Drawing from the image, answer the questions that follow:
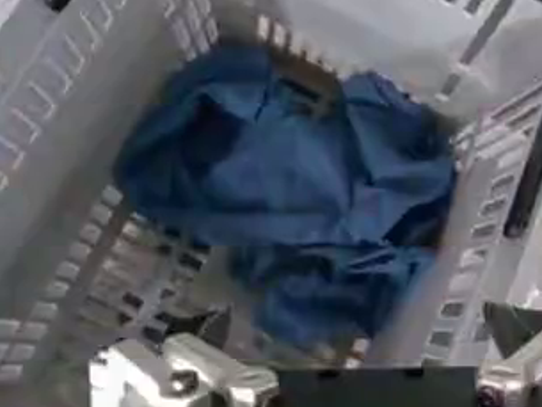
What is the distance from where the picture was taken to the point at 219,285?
499mm

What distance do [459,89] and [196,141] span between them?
8.60 inches

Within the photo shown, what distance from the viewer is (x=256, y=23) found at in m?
0.512

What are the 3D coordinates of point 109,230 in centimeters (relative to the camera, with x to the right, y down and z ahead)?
(-13.1, 2.2, 50.4)

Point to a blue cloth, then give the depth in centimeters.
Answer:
[285,183], 47.1 centimeters

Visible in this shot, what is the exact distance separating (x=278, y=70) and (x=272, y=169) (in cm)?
10.6

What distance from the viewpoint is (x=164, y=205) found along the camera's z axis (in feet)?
1.587

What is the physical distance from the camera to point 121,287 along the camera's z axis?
49.8 centimetres

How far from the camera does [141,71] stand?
17.75 inches

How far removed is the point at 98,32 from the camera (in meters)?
0.379

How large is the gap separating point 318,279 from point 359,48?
0.192 m

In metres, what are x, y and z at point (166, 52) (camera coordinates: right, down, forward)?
(-0.081, -0.120, 0.473)

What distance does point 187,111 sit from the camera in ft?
1.574

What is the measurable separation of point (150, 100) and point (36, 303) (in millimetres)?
178

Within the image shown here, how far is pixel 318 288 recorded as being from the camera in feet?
1.535
